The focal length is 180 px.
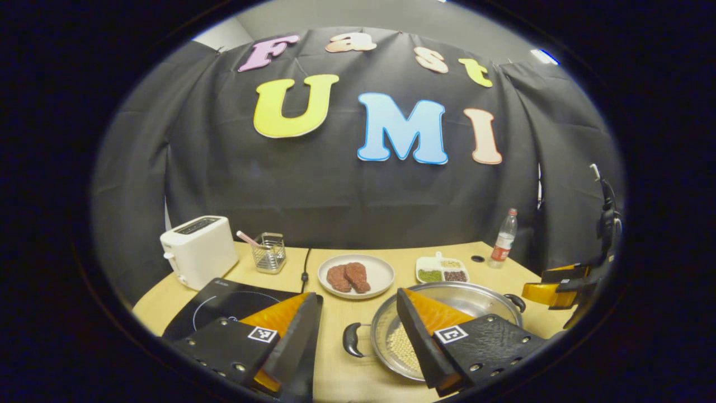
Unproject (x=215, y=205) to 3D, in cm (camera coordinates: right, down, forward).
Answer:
(-62.8, 0.3, 60.4)

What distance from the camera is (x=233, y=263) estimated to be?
452 millimetres

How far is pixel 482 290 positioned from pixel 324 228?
22.92 inches

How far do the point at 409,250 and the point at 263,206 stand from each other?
607 mm

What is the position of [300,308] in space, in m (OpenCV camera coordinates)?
(-0.045, 0.092, 0.113)

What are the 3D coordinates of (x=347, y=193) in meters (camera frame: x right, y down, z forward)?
(-0.039, -0.047, 0.659)

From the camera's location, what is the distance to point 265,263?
1.524ft

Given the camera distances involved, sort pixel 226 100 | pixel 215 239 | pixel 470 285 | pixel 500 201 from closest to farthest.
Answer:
1. pixel 470 285
2. pixel 215 239
3. pixel 226 100
4. pixel 500 201

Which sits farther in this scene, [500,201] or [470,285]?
[500,201]

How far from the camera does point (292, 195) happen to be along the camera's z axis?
640 millimetres

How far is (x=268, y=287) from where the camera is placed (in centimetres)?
39.6

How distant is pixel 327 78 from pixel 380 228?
0.735 meters

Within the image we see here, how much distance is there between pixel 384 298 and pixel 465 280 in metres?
0.235

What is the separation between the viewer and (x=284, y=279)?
1.460 ft

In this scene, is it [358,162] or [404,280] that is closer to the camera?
[404,280]

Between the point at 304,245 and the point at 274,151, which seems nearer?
the point at 274,151

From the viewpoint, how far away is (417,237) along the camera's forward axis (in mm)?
703

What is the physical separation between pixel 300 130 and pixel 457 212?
74.2cm

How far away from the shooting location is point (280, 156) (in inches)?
23.66

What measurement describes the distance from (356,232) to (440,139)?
1.820 feet

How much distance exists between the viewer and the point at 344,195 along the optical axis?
0.659m

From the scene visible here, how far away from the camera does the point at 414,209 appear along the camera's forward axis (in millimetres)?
683

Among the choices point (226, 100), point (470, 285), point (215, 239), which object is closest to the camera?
point (470, 285)
